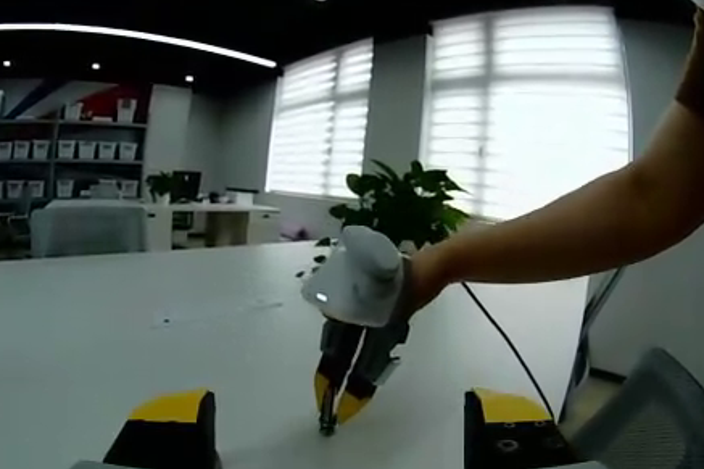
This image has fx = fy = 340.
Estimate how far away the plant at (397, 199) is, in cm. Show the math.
Actual span ≈ 37.9 cm
Opposite edges: (346, 181), (461, 223)
Apparent span = √((461 - 346)² + (223 - 181)²) = 122 px
Depth = focal length × actual span / apparent span = 340 × 37.9 / 122 = 105.6 cm
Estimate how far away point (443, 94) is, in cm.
247.9
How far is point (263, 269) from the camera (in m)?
1.002
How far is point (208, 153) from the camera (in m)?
4.977
